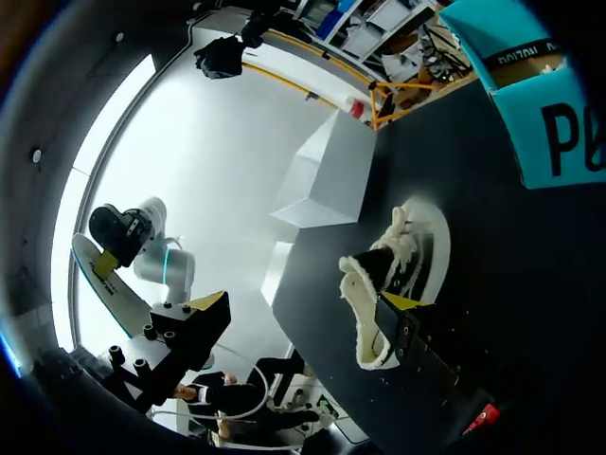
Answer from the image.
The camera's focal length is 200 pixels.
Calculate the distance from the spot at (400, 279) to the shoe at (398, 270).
0.012 m

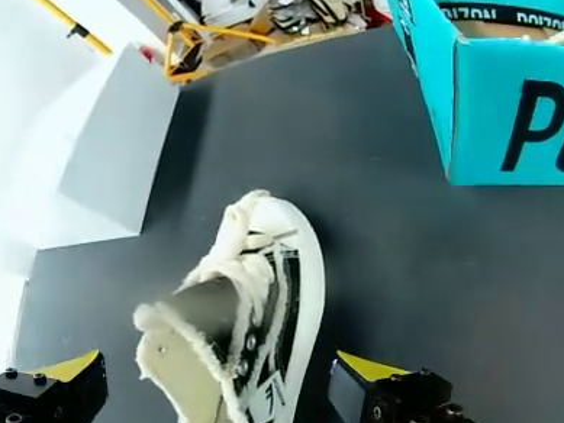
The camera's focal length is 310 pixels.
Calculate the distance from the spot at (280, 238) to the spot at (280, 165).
0.126 m

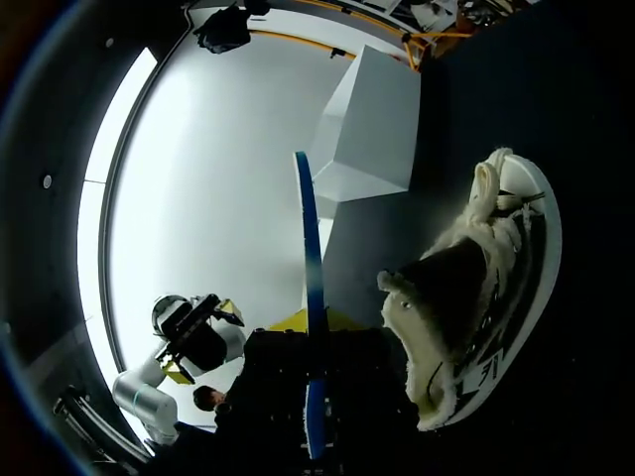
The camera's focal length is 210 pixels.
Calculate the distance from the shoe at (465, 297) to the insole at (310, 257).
0.086 m

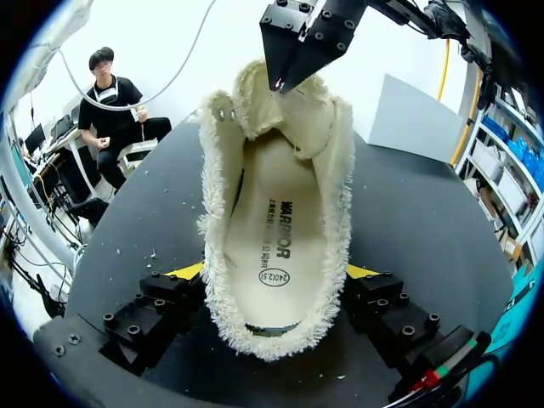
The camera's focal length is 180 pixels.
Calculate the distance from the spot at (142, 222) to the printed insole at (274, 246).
0.135 m

